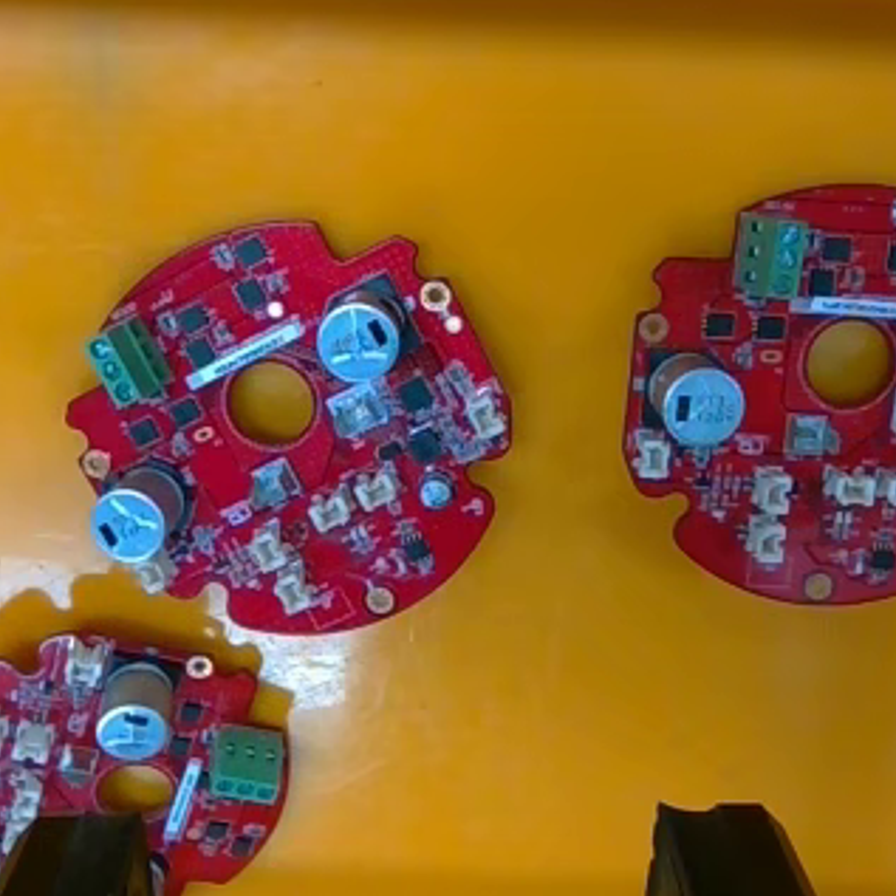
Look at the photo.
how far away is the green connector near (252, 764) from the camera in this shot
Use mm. approx. 265 mm
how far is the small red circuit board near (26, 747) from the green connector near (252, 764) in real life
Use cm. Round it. approx. 5 cm
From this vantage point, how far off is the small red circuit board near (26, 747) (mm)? approx. 257 mm
